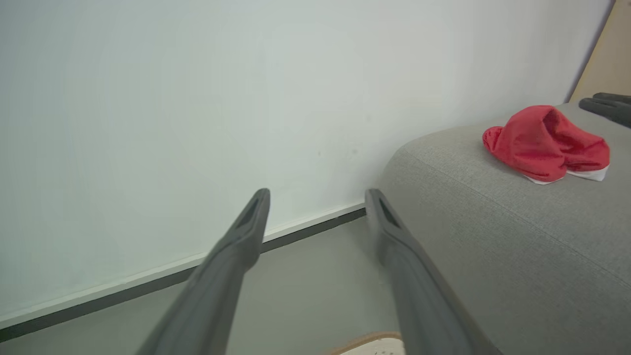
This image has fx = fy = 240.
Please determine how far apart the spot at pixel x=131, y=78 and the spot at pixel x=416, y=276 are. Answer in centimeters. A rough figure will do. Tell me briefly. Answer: ~47 centimeters
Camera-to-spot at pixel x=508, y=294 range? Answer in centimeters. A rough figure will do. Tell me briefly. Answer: About 35 centimeters.
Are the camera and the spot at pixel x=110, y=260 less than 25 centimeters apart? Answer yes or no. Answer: No
